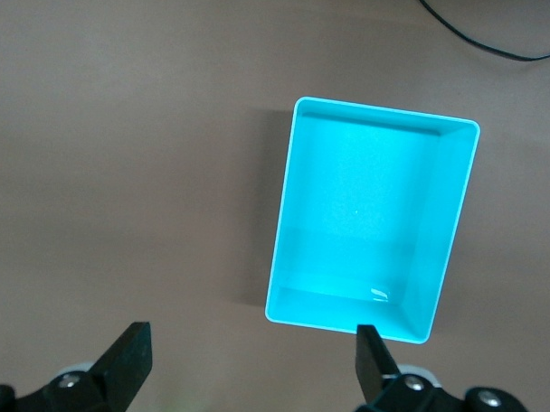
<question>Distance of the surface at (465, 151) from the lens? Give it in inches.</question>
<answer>The camera is 18.1 inches from the surface at (465, 151).</answer>
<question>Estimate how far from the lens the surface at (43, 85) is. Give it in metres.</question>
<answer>About 0.569 metres.</answer>
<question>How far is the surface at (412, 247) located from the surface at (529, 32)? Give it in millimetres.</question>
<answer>364 millimetres</answer>
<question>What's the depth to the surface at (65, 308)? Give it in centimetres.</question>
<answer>64.2 centimetres or so.</answer>
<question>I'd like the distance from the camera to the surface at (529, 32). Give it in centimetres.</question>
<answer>50.7 centimetres or so.</answer>
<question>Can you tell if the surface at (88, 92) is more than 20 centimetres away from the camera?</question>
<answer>Yes.</answer>
